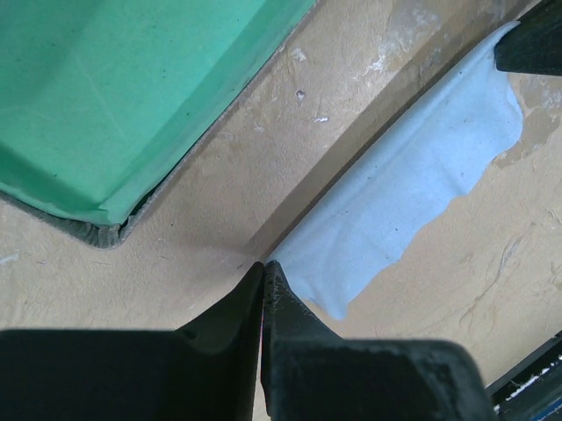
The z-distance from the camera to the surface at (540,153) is 174 mm.
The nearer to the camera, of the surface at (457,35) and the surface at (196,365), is the surface at (196,365).
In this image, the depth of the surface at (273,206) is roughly 149 mm.
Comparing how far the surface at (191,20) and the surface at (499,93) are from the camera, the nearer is the surface at (191,20).
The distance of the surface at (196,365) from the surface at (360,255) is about 141 mm.
